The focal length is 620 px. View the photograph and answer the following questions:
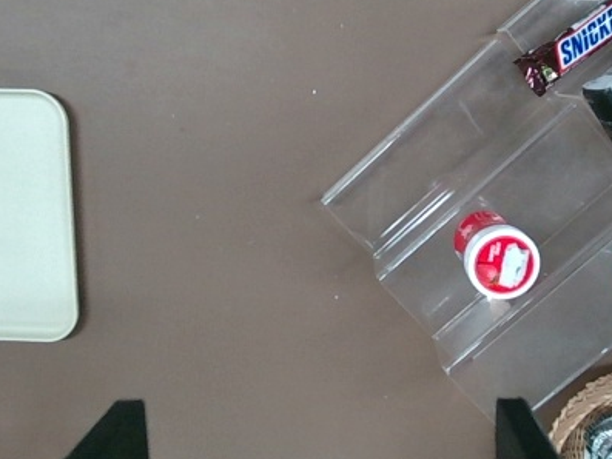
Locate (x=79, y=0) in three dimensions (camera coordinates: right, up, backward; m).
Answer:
(-0.215, 0.219, -0.598)

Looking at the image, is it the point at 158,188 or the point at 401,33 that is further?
the point at 158,188

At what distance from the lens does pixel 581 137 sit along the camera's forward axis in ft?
1.861

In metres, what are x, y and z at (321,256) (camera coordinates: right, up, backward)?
(0.016, -0.027, -0.624)

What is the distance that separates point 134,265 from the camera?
0.650m

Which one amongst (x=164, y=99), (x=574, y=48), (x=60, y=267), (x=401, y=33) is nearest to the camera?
(x=574, y=48)

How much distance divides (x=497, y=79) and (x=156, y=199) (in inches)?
14.05

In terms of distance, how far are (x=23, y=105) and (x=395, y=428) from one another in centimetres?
50.0

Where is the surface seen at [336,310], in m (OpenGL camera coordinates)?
(0.032, -0.083, -0.634)

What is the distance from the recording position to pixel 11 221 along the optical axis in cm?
65.6

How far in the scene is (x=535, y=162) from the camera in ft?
1.884

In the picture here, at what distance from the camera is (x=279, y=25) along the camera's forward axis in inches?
22.80

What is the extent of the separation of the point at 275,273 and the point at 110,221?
6.88 inches

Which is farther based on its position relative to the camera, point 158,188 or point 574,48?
point 158,188

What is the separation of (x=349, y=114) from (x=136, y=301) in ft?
0.961

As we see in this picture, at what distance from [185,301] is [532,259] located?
0.377 metres

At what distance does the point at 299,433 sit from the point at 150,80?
0.398m

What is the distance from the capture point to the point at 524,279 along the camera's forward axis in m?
0.403

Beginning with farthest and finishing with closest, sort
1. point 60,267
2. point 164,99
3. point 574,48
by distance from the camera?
point 60,267, point 164,99, point 574,48

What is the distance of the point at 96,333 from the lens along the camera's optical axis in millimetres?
674

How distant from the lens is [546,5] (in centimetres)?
54.0

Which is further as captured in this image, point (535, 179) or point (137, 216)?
point (137, 216)

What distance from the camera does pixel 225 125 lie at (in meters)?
0.607
